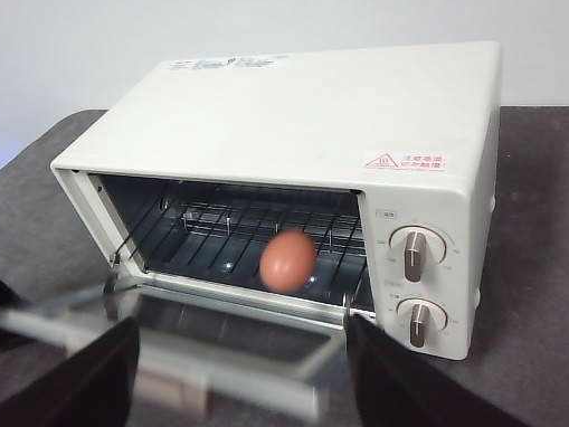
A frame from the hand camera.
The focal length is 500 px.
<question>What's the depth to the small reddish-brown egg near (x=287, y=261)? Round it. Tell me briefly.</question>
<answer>0.44m from the camera.</answer>
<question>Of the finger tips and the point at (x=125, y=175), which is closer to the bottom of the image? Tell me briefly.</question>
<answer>The finger tips are closer to the bottom edge than the point at (x=125, y=175).</answer>
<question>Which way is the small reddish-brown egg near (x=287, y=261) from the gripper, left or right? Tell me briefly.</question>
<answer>Right, that's it.</answer>
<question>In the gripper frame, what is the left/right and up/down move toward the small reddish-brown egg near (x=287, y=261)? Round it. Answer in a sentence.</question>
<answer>Shift 0.04m to the right and 0.13m down.</answer>
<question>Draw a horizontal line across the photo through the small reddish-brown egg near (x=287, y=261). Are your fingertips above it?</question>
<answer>No.</answer>
